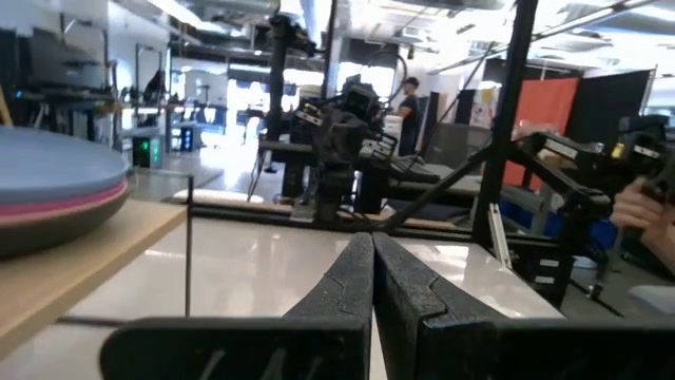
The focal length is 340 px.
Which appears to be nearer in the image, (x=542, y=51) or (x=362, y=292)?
(x=362, y=292)

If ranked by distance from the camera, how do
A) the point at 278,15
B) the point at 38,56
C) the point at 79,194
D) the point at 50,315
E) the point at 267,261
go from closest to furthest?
the point at 50,315, the point at 79,194, the point at 267,261, the point at 278,15, the point at 38,56

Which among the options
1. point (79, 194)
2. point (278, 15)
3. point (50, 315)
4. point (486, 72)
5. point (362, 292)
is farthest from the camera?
point (486, 72)

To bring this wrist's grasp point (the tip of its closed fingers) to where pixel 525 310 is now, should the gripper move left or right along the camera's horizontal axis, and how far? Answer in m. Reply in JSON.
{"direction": "right", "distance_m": 0.284}

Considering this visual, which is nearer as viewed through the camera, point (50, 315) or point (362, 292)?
point (362, 292)

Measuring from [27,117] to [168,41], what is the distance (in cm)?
216.4

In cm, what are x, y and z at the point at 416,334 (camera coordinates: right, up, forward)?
(1.3, -2.5, 6.0)

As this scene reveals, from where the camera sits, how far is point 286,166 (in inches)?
46.56

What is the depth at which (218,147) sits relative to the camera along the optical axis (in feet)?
16.74

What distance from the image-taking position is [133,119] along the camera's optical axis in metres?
4.53

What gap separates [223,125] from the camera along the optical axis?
502.1cm

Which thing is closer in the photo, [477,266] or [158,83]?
[477,266]

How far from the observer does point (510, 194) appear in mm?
3211

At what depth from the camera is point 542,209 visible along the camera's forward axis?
8.011 ft

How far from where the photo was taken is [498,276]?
66.0 centimetres

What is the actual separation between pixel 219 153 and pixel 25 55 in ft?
7.59

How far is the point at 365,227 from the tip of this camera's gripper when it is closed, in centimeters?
70.9

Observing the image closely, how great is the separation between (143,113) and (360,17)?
10.811ft

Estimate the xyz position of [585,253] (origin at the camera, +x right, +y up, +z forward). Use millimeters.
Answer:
(623, -152, 858)

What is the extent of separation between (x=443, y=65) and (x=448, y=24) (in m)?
0.55

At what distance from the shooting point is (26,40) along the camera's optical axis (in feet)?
11.27

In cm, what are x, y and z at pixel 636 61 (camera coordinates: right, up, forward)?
(397.4, 177.0, 453.5)

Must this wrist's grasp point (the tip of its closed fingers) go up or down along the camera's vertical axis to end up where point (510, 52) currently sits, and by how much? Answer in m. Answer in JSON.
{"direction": "up", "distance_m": 0.323}

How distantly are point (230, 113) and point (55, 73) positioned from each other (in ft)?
6.57

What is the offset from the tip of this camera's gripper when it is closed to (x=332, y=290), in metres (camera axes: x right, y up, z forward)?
(-0.012, 0.000, -0.042)

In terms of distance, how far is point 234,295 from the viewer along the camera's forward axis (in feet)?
1.59

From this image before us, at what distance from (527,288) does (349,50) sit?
199.47 inches
